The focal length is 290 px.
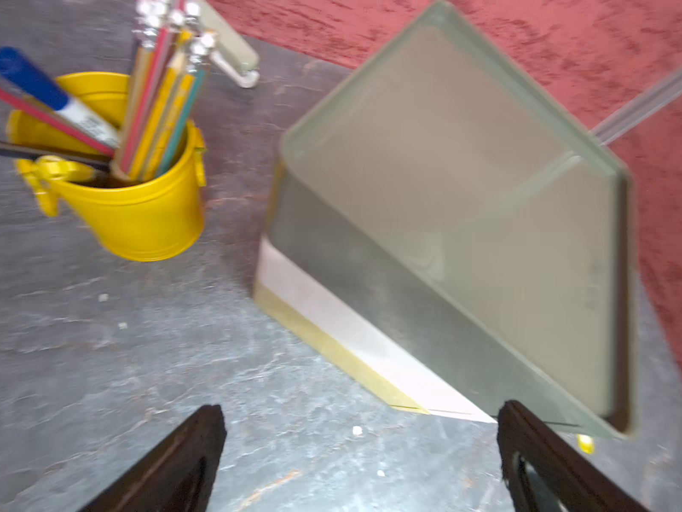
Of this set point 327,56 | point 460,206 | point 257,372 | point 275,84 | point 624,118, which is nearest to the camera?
point 460,206

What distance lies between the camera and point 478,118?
0.593 feet

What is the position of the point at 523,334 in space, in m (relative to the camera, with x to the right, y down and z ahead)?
(0.088, 0.035, 0.132)

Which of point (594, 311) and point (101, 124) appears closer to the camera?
point (594, 311)

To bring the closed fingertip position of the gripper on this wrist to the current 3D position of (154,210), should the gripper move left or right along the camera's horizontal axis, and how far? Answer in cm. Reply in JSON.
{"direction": "left", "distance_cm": 14.4}

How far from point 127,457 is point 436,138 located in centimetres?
31.1

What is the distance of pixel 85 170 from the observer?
18.4cm

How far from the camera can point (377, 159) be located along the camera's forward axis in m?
0.140

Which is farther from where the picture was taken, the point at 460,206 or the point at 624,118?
the point at 624,118

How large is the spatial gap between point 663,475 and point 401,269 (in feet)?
1.984

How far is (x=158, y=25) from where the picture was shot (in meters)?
0.164

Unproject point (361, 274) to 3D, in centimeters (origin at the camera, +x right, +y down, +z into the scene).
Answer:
(1.1, 0.8, 13.9)

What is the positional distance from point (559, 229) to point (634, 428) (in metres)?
0.100

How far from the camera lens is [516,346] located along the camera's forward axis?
12.8cm

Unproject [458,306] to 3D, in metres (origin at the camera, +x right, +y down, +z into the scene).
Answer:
(0.049, 0.020, 0.117)

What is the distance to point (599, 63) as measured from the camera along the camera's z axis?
513mm

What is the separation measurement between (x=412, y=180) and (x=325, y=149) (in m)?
0.046

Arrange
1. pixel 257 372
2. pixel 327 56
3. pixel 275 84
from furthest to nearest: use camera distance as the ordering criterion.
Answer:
1. pixel 327 56
2. pixel 275 84
3. pixel 257 372

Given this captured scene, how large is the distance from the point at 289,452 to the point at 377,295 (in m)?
0.200

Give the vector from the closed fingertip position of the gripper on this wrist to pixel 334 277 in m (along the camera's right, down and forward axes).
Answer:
(-0.010, -0.039, 0.061)

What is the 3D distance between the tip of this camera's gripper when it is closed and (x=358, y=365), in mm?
168

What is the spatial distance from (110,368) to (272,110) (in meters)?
0.321

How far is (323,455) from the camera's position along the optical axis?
27.2 centimetres

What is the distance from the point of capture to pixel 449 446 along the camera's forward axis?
311 millimetres

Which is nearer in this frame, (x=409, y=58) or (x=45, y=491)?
(x=409, y=58)

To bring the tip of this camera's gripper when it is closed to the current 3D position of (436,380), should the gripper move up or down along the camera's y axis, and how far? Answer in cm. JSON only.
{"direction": "down", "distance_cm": 2.7}

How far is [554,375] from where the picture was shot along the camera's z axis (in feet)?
0.420
